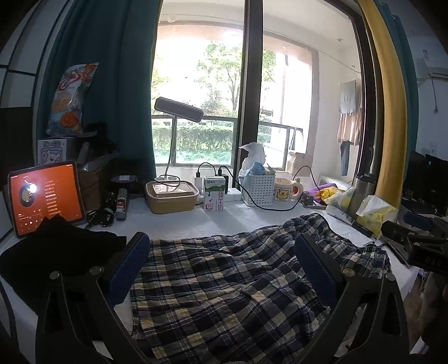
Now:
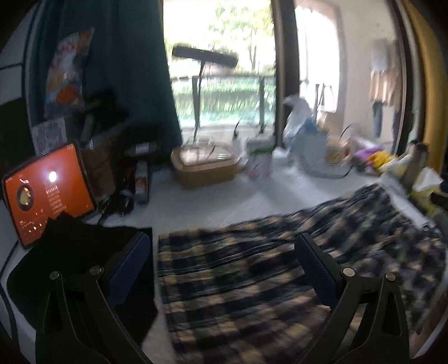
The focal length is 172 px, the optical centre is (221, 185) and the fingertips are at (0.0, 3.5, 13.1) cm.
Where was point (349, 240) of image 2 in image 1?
[276, 254]
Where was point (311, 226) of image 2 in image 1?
[246, 243]
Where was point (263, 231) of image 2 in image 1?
[206, 245]
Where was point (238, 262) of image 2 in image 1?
[184, 262]
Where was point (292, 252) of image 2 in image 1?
[224, 258]
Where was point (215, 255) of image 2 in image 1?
[169, 257]
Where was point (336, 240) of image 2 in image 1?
[266, 253]
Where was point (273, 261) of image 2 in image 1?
[209, 263]
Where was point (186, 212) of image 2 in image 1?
[152, 229]
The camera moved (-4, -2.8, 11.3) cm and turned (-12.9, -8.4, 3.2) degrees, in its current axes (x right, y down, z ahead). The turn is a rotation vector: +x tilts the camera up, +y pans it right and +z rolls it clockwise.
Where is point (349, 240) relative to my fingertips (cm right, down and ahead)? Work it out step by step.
Match in image 1: (276, 254)
Lens distortion: too large to triangulate
Depth ≈ 21.4 cm
Right of the camera ≈ 20.8 cm
Down from the camera ≈ 9.0 cm
Offset = (right, down, depth) - fingertips = (20.8, 9.0, 21.4) - (0.0, 3.5, 13.1) = (20.8, 5.5, 8.3) cm
Between the fingers? no
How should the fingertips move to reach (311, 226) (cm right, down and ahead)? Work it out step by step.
Match in image 1: (246, 243)
Lens distortion: too large to triangulate
Depth ≈ 25.8 cm
Right of the camera ≈ 15.1 cm
Down from the camera ≈ 6.9 cm
Offset = (right, down, depth) - fingertips = (15.1, 6.9, 25.8) - (0.0, 3.5, 13.1) = (15.1, 3.4, 12.7) cm
Between the fingers? no
